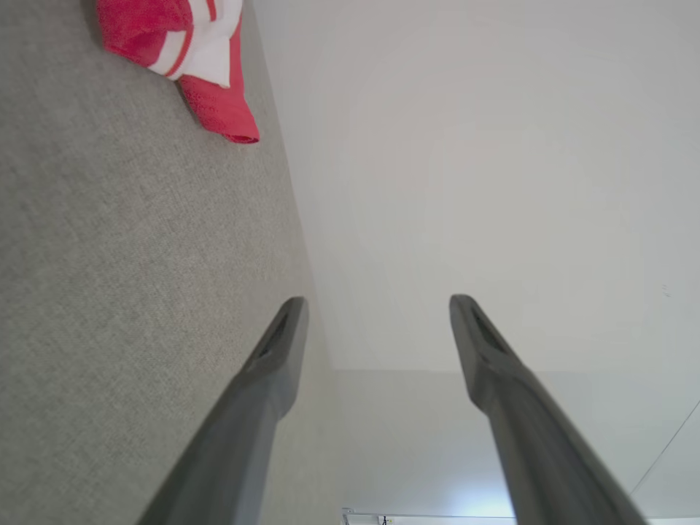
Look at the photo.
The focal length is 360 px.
range offset the surface at (542, 60) behind the surface at (494, 405): 0.25 m.
the surface at (200, 173) depth estimate: 0.22 m.
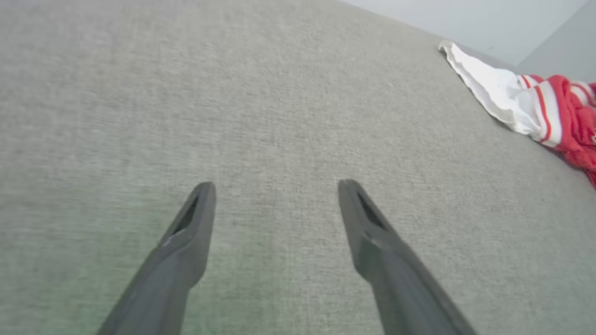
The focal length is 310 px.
range offset the surface at (110, 101) behind the surface at (216, 284): 0.02 m.
the surface at (538, 284) depth estimate: 0.21 m.
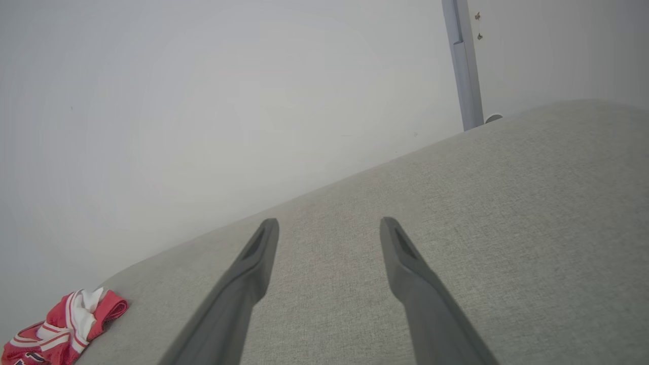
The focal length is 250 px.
the surface at (447, 93) depth estimate: 0.54 m.
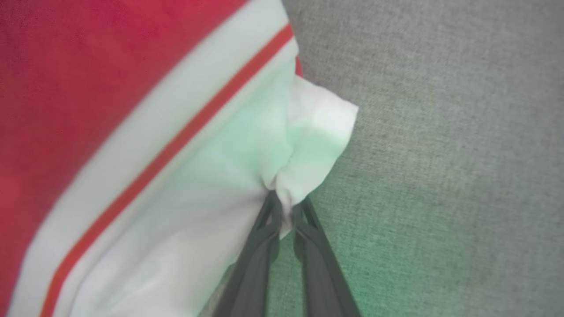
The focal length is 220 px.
the surface at (387, 87) depth estimate: 0.10 m.
